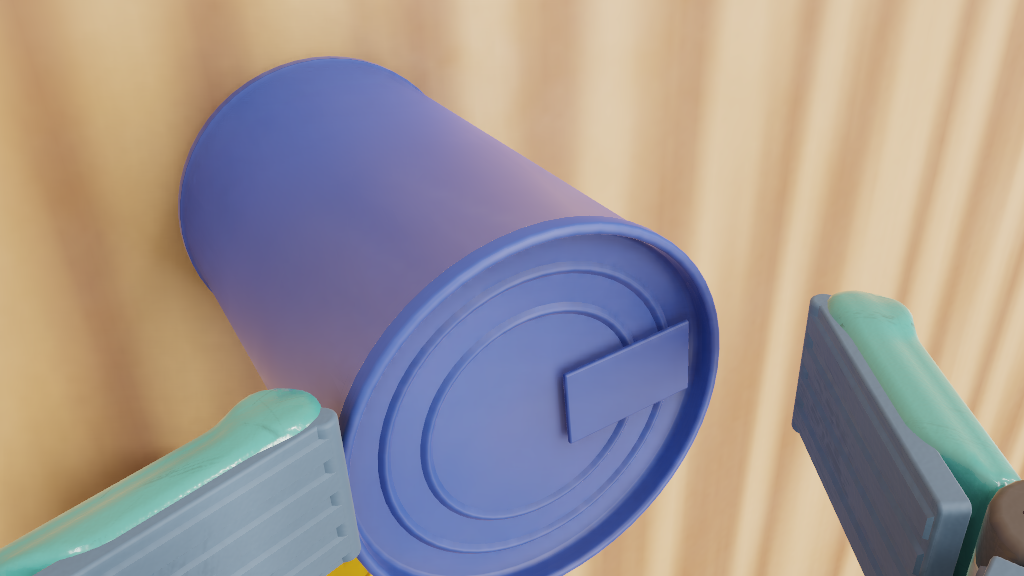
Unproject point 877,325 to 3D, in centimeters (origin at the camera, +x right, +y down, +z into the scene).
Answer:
(5.0, 0.5, 12.1)

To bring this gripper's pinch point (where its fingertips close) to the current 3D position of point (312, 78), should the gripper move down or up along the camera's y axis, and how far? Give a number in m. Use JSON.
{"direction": "up", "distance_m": 0.058}

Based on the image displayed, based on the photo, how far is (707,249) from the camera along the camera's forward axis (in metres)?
0.29

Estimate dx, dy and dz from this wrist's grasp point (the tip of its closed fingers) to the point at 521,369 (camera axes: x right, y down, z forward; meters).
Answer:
(0.001, -0.002, -0.003)

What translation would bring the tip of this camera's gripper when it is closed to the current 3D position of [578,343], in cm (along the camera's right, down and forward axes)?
(0.9, -0.6, 0.1)

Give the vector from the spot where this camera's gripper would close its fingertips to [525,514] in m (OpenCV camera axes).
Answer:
(0.001, 0.023, 0.011)

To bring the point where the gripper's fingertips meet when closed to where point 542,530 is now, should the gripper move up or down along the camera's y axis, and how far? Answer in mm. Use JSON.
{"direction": "down", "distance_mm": 27}

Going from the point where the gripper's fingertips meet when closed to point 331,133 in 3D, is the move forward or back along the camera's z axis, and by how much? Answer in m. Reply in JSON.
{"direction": "forward", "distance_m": 0.024}

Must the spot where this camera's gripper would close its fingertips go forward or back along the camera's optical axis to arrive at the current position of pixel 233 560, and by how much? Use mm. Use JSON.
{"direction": "back", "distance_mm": 30}

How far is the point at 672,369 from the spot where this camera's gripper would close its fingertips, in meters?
0.03

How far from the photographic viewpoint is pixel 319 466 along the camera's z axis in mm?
112

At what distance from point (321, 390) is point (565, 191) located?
4.8cm

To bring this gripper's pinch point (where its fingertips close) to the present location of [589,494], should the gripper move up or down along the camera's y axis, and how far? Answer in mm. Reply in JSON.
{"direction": "down", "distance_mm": 21}

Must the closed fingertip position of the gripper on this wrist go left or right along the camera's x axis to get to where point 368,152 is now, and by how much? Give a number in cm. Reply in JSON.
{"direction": "left", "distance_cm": 2.5}

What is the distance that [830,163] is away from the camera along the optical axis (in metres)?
0.30

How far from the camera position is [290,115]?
6.75 inches

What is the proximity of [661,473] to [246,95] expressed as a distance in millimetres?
114

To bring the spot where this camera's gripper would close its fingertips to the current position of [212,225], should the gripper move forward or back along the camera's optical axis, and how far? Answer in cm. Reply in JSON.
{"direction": "forward", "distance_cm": 3.7}

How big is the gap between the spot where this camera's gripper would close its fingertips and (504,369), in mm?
5
